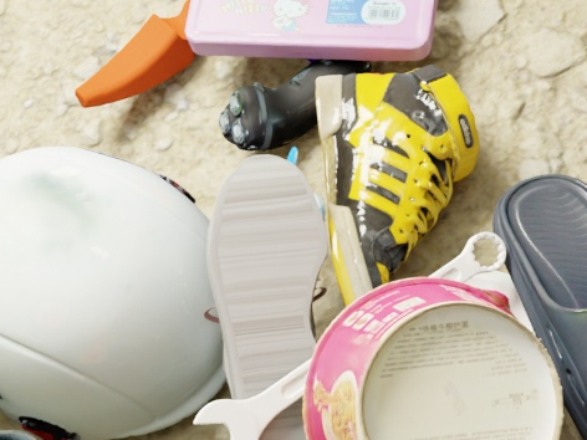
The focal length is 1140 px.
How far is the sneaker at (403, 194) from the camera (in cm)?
87.8
